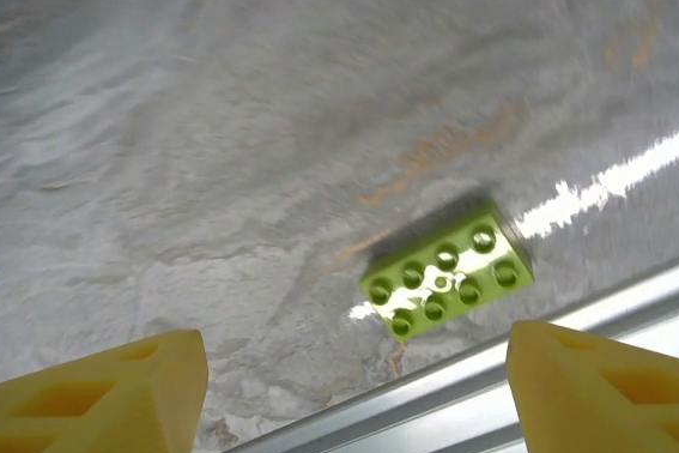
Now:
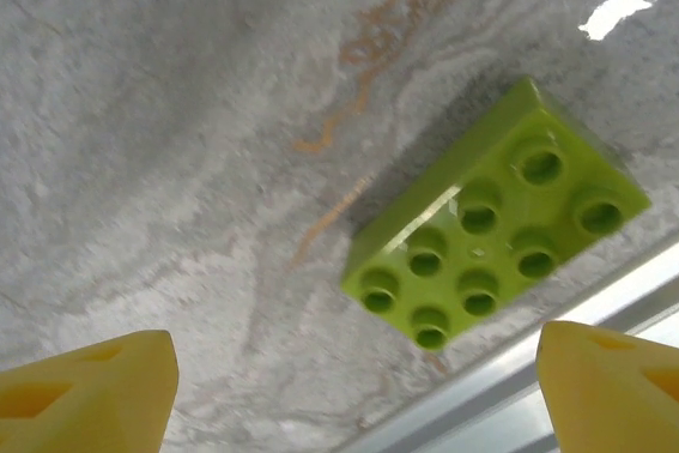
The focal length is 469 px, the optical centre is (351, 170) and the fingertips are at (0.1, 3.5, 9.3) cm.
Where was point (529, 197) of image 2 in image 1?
[475, 258]
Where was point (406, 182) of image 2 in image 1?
[411, 238]
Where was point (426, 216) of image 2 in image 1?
[418, 254]
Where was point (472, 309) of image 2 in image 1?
[430, 316]
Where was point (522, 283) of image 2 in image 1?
[461, 307]
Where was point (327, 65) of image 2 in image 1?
[390, 161]
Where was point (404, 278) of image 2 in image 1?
[396, 287]
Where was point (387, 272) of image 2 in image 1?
[387, 282]
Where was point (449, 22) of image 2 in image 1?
[459, 161]
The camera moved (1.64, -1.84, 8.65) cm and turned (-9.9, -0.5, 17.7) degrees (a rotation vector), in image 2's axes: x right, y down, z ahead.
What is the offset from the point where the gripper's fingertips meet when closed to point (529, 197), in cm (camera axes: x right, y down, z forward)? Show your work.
Same point in image 1: (475, 258)
Lens distortion: small
With the camera's turn undone = (475, 258) rotated by (9.9, 0.5, -17.7) degrees = (486, 135)
Disparity in y = 135 − 197 = -62 px
Pixels from centre = 135 − 170 = -35 px
Depth = (focal length × move down − pixels from centre × move ahead) ÷ disparity = (469 × (-1.84) − (-35) × 8.65) ÷ (-62) = (-862.96 − (-302.75)) ÷ (-62) = -560.21 ÷ (-62) = 9.0 cm
Right of the camera = (x − centre x) × depth ÷ focal length = (529 − 351) × 9.0 ÷ 469 = 3.4 cm
Down from the camera = (y − centre y) × depth ÷ focal length = (197 − 170) × 9.0 ÷ 469 = 0.5 cm
Offset = (right, down, depth) − fingertips = (3.4, 0.5, 9.0) − (0.1, 3.5, 9.3) = (3.3, -3.0, -0.3) cm
Between the fingers? no
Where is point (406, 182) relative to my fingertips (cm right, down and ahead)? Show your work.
Same point in image 1: (411, 238)
Lens distortion: small
With the camera's turn undone = (411, 238) rotated by (9.9, 0.5, -17.7) degrees = (420, 136)
Disparity in y = 136 − 182 = -46 px
Pixels from centre = 136 − 170 = -34 px
Depth = (focal length × move down − pixels from centre × move ahead) ÷ disparity = (469 × (-1.84) − (-34) × 8.65) ÷ (-46) = (-862.96 − (-294.1)) ÷ (-46) = -568.86 ÷ (-46) = 12.4 cm
Right of the camera = (x − centre x) × depth ÷ focal length = (406 − 351) × 12.4 ÷ 469 = 1.5 cm
Down from the camera = (y − centre y) × depth ÷ focal length = (182 − 170) × 12.4 ÷ 469 = 0.3 cm
Offset = (right, down, depth) − fingertips = (1.5, 0.3, 12.4) − (0.1, 3.5, 9.3) = (1.4, -3.2, 3.1) cm
Between the fingers? no
